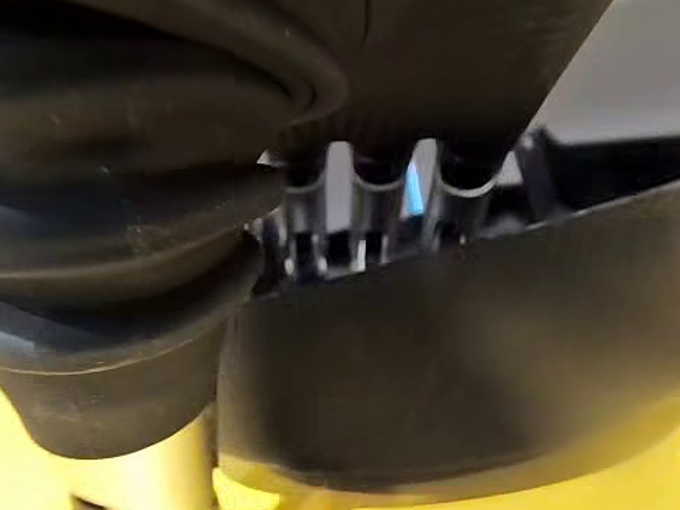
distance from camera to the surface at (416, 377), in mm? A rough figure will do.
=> ~95 mm.
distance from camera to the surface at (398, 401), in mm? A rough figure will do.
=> ~96 mm.
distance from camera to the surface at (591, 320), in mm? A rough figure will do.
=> ~89 mm.
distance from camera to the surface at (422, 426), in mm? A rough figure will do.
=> ~97 mm.
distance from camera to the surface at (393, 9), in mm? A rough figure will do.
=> ~64 mm.
